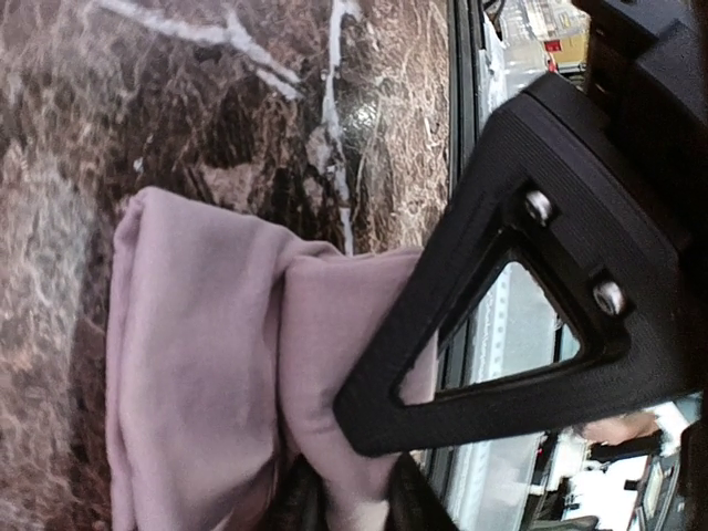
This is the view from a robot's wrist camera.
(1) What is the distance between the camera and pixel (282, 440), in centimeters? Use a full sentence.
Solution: Measured from the camera, pixel (282, 440) is 8.1 cm away.
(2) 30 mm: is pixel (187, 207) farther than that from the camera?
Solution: Yep.
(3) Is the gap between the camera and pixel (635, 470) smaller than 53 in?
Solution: Nope.
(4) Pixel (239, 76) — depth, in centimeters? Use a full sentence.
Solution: Measured from the camera, pixel (239, 76) is 8.5 cm away.
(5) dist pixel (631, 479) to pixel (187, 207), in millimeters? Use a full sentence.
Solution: Measured in 3D, the distance from pixel (631, 479) to pixel (187, 207) is 3411 mm.
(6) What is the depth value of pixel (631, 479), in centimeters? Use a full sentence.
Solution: Pixel (631, 479) sits 202.5 cm from the camera.
